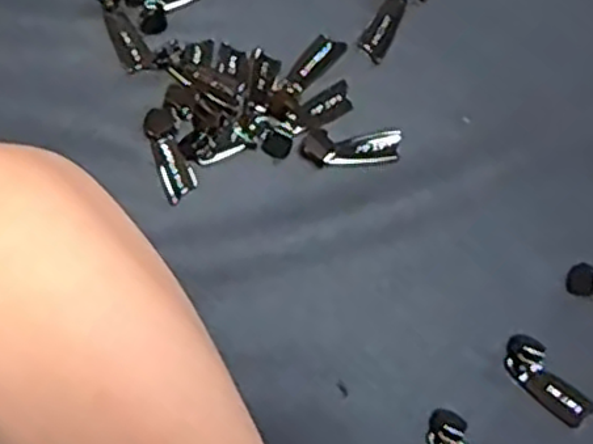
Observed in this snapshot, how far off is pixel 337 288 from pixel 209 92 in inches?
3.64

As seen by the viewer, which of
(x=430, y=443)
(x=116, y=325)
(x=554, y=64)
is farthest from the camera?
(x=554, y=64)

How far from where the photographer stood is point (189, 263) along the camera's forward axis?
0.314 meters

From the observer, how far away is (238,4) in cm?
33.7

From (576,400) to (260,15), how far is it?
0.628 feet

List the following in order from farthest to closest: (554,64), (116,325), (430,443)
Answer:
(554,64) → (430,443) → (116,325)

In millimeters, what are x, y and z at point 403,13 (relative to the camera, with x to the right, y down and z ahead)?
(44, -87, 344)

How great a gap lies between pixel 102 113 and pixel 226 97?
50 mm

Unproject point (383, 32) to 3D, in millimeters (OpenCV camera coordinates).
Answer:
(35, -79, 341)

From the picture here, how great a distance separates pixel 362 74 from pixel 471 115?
0.047m

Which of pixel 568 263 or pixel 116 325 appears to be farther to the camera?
pixel 568 263

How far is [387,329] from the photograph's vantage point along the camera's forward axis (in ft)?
1.053

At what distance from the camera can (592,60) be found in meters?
0.350

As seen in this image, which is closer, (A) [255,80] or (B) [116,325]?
(B) [116,325]

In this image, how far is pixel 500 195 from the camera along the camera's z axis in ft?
1.091

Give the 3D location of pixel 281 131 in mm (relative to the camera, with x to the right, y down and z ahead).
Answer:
(-6, -36, 328)

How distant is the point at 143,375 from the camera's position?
0.689 feet

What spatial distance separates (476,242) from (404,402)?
0.067 meters

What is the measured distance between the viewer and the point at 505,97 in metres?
0.343

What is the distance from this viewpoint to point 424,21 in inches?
13.62

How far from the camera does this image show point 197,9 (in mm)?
334

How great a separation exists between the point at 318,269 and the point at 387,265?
0.087ft

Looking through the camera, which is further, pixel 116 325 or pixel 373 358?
pixel 373 358
